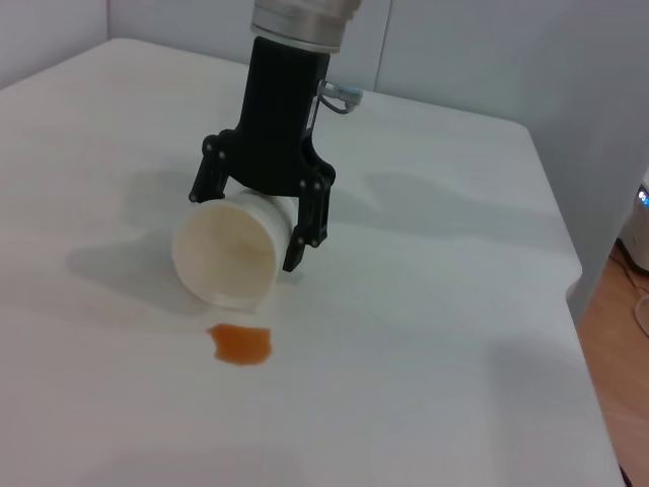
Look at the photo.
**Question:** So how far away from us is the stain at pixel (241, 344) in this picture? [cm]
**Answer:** 37.4 cm

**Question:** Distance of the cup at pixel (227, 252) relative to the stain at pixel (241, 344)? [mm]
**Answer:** 62 mm

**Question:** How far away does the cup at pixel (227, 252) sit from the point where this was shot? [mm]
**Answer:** 398 mm

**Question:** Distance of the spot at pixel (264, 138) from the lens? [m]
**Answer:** 0.385 m

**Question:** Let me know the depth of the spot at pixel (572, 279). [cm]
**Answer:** 51.2 cm

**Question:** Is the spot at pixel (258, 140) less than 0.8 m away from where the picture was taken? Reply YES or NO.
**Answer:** YES

